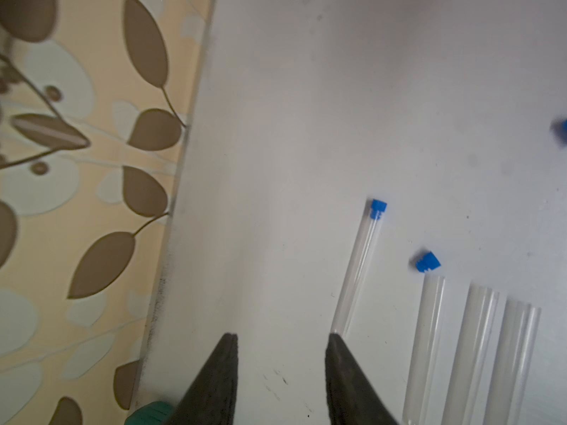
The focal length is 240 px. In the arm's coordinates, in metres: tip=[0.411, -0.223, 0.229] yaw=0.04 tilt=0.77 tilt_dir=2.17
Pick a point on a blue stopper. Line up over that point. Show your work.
Blue stopper: pixel (378, 207)
Where the gripper would land: (365, 285)
Offset right in the image ≈ 0.021 m
Offset up in the image ≈ 0.084 m
Image right, in the arm's axes = (cos(yaw), sin(yaw)) = (cos(0.04), sin(0.04)) = (0.999, 0.040)
Image up, in the arm's axes = (-sin(yaw), cos(yaw)) = (-0.040, 0.999)
Move = offset right · image right + offset up · image up = 0.021 · (0.999, 0.040) + 0.084 · (-0.040, 0.999) = (0.018, 0.085) m
Target = tip + move = (0.411, -0.223) + (0.018, 0.085) = (0.429, -0.138) m
Distance to move = √(0.018² + 0.085²) = 0.087 m
Lined up to begin with (within 0.02 m)? 0.087 ≥ 0.02, so no
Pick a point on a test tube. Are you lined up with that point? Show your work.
Test tube: pixel (368, 231)
Where the gripper would land: (365, 285)
Offset right in the image ≈ 0.008 m
Offset up in the image ≈ 0.060 m
Image right, in the arm's axes = (cos(yaw), sin(yaw)) = (cos(0.04), sin(0.04)) = (0.999, 0.040)
Image up, in the arm's axes = (-sin(yaw), cos(yaw)) = (-0.040, 0.999)
Move = offset right · image right + offset up · image up = 0.008 · (0.999, 0.040) + 0.060 · (-0.040, 0.999) = (0.006, 0.060) m
Target = tip + move = (0.411, -0.223) + (0.006, 0.060) = (0.417, -0.163) m
Distance to move = √(0.006² + 0.060²) = 0.060 m
Lined up (within 0.02 m)? 0.060 ≥ 0.02, so no
